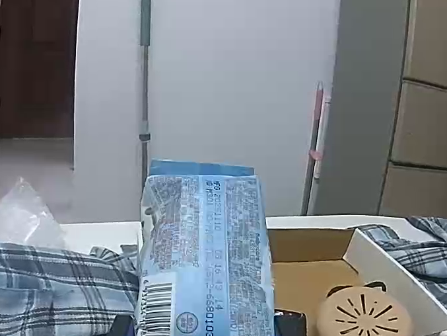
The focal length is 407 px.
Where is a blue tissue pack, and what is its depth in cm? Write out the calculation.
Position in the image: (205, 284)
Opposite edges: (140, 286), (274, 287)
Size in pixels = sqrt((274 - 140)^2 + (287 - 286)^2) = 134 px
True size: about 4.0 cm
Depth = focal length * true size / size in pixels = 407 * 4.0 / 134 = 12.1 cm
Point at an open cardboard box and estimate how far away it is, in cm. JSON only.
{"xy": [400, 276], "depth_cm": 35.2}
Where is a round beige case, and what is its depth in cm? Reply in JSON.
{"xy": [363, 322], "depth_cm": 30.0}
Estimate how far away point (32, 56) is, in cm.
350.1
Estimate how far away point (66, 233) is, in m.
0.467
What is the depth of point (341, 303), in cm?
31.6
